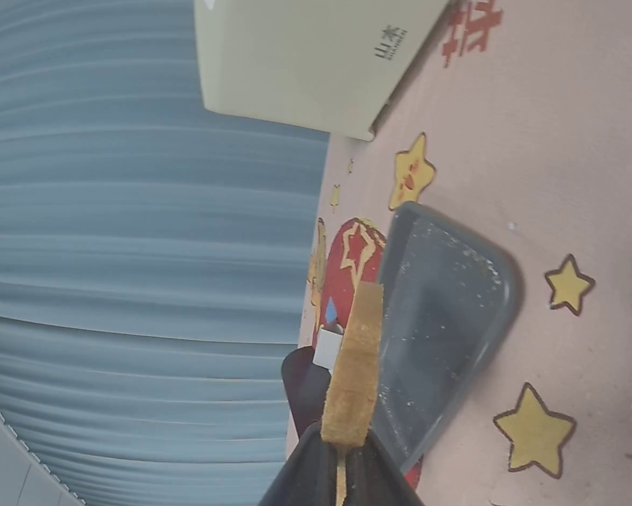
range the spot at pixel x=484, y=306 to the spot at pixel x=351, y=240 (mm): 203
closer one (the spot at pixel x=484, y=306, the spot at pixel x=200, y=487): spot at pixel x=484, y=306
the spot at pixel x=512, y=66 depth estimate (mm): 98
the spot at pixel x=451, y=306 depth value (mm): 128
